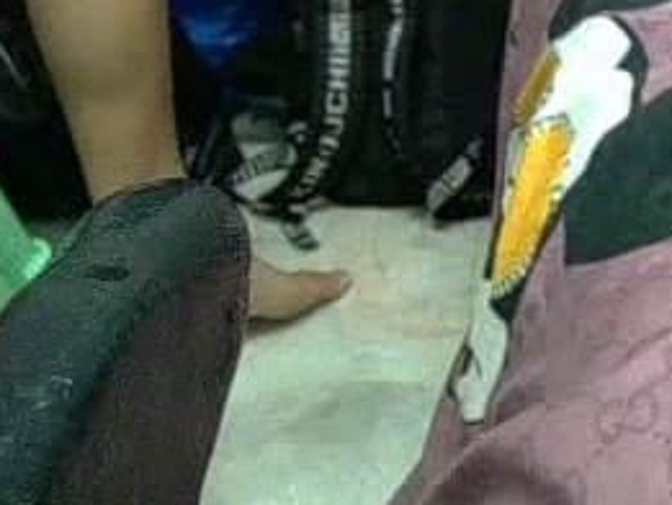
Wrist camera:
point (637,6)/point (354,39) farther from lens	point (354,39)
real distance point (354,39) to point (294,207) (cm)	19.6
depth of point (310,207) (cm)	116.4
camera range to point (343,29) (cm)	108.3
